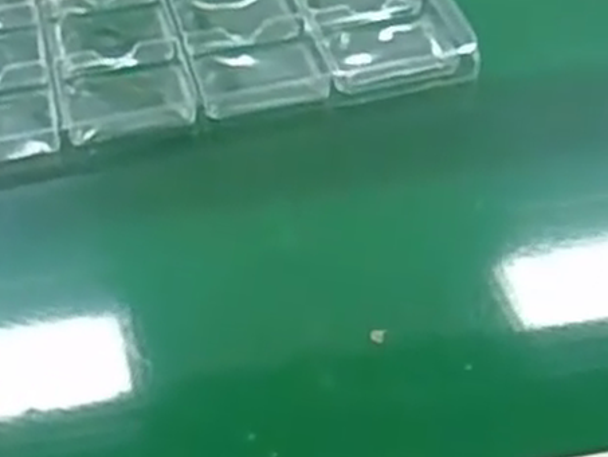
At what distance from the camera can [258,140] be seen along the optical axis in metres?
0.54

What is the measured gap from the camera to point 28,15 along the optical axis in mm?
607

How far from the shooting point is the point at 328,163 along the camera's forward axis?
543 millimetres

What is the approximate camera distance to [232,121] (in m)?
0.55

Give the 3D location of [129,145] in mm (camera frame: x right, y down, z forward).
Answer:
(-90, -42, 541)

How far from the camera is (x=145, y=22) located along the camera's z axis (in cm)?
63.8

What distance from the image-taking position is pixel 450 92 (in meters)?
0.58

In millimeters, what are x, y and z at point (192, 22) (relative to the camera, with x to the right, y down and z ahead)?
(-65, -119, 615)

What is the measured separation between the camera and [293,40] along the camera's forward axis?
600 mm

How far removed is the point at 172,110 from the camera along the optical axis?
1.801ft

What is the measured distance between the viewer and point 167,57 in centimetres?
58.2

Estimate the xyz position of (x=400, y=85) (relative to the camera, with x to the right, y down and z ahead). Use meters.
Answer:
(0.050, -0.076, 0.569)
